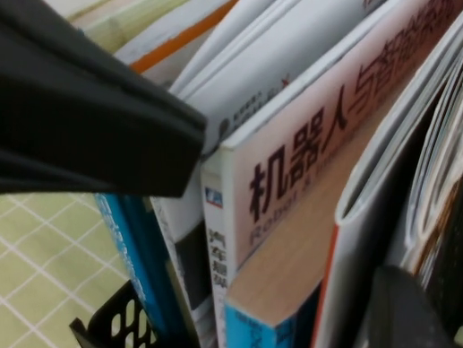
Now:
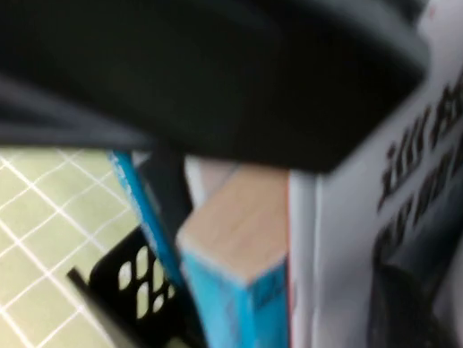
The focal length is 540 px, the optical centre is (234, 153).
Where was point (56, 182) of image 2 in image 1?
[36, 244]
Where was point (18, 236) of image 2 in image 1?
[2, 295]
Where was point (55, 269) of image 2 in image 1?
[40, 324]
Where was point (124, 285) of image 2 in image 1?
[115, 333]
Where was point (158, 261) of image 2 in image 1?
[142, 312]
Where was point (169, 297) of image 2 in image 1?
[151, 343]
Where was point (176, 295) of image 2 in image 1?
[158, 342]
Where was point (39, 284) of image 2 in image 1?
[26, 339]
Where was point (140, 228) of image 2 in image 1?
[130, 283]
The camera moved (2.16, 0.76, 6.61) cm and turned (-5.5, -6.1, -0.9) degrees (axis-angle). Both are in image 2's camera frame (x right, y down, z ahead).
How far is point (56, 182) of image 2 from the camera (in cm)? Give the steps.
Same point in image 1: (36, 244)
Lens distortion: small
Corrected for the turn = (36, 244) rotated by (5.5, 6.1, 0.9) degrees = (100, 187)
Shift in x = 100 − 56 = 44 px
Pixels from centre = 100 − 234 = -134 px
Depth = (focal length × move right − pixels from centre × move ahead) ÷ shift = (540 × 2.16 − (-134) × 6.61) ÷ 44 = (1166.4 − (-885.74)) ÷ 44 = 2052.14 ÷ 44 = 46.6 cm
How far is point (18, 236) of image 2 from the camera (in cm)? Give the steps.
Same point in image 1: (2, 295)
Lens distortion: small
Corrected for the turn = (2, 295) rotated by (5.5, 6.1, 0.9) degrees = (69, 233)
Shift in x = 69 − 18 = 51 px
Pixels from centre = 69 − 234 = -165 px
Depth = (focal length × move right − pixels from centre × move ahead) ÷ shift = (540 × 2.16 − (-165) × 6.61) ÷ 51 = (1166.4 − (-1090.65)) ÷ 51 = 2257.05 ÷ 51 = 44.3 cm
